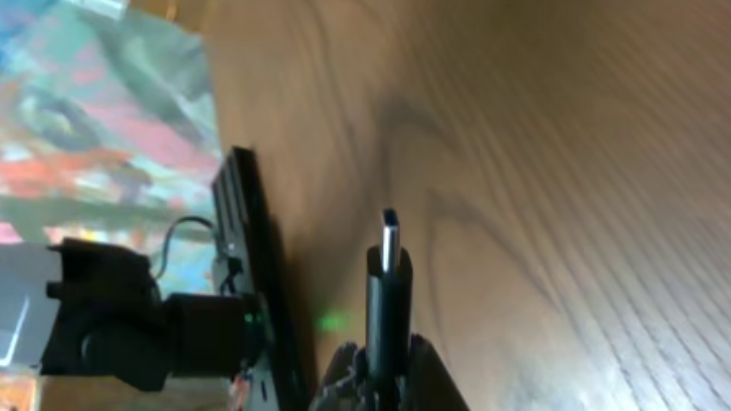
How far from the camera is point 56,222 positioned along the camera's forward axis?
102.6 centimetres

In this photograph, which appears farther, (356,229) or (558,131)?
(356,229)

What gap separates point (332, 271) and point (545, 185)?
186 mm

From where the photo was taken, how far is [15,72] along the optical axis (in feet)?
2.631

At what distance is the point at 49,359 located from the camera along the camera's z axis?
1.018ft

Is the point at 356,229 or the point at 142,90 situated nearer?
the point at 356,229

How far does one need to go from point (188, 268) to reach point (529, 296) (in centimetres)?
106.7

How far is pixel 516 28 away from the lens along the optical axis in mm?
281

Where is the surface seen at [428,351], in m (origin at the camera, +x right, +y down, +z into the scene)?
(0.011, 0.024, 0.089)

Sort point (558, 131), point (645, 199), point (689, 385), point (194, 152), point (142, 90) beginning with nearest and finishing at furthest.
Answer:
point (689, 385)
point (645, 199)
point (558, 131)
point (142, 90)
point (194, 152)

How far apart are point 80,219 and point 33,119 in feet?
0.793

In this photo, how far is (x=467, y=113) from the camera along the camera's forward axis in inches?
11.85

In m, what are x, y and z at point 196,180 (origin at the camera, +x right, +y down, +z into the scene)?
(-0.335, -0.051, 1.054)

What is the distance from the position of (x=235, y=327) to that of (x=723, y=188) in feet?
1.052

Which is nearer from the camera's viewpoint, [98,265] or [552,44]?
[552,44]

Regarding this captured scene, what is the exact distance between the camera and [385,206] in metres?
0.349

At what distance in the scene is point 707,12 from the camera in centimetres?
20.2

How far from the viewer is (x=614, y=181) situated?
22.3 cm

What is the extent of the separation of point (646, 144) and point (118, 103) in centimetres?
87.2

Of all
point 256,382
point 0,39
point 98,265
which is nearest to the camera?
point 98,265

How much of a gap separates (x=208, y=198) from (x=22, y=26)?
0.448 m

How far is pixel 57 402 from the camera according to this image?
1.226m

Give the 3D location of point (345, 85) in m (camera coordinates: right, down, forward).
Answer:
(-0.016, -0.095, 0.418)
